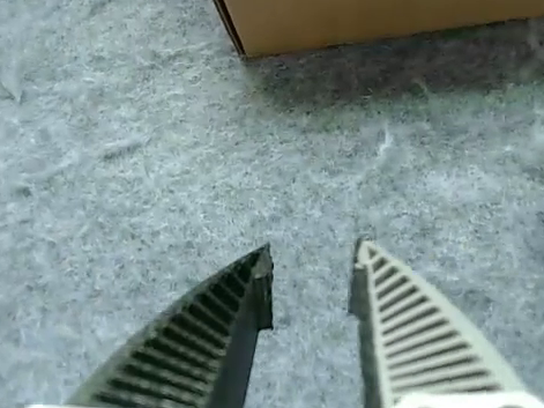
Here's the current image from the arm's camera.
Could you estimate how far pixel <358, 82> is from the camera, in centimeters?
18 centimeters

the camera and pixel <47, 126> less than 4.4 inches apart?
no

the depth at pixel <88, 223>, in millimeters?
187 millimeters

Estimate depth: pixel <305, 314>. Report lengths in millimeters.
162 millimeters

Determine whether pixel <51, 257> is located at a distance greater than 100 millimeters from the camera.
yes

